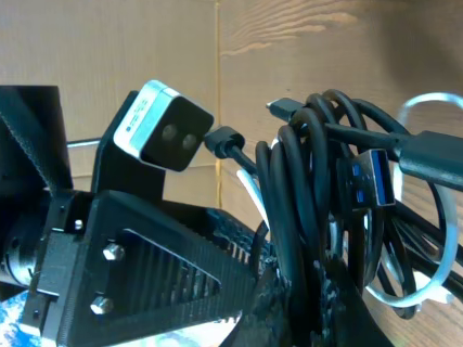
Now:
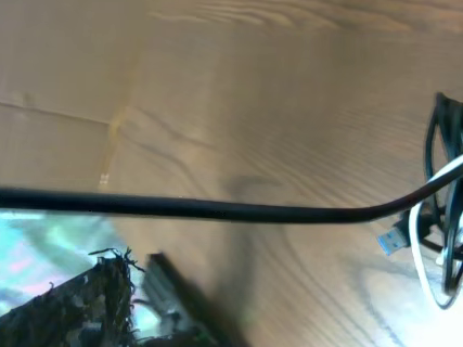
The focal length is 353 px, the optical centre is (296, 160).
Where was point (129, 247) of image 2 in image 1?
hidden
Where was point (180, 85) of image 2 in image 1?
[262, 114]
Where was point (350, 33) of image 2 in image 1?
[425, 6]
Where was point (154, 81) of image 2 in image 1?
[239, 116]
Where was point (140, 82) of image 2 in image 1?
[228, 120]
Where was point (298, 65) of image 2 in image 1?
[373, 62]
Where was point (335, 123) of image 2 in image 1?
[434, 117]
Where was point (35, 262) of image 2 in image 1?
hidden
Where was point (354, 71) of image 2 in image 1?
[441, 50]
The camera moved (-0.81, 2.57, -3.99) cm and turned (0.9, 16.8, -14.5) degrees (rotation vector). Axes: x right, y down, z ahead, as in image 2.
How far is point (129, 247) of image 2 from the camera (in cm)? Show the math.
Match in image 1: hidden, so can't triangulate
Depth: about 67.6 cm
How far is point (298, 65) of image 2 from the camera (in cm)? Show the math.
Match in image 1: (373, 62)
Lens distortion: small
With the camera's turn undone = (373, 62) rotated by (-0.9, -16.8, 14.5) degrees = (290, 79)
Shift in y = 79 - 65 = 14 px
Pixels from centre = 79 - 160 = -81 px
Depth = (focal length * move down - pixels from centre * move ahead) / shift = (353 * 2.57 - (-81) * (-3.99)) / 14 = (907.21 - 323.19) / 14 = 584.02 / 14 = 41.7 cm
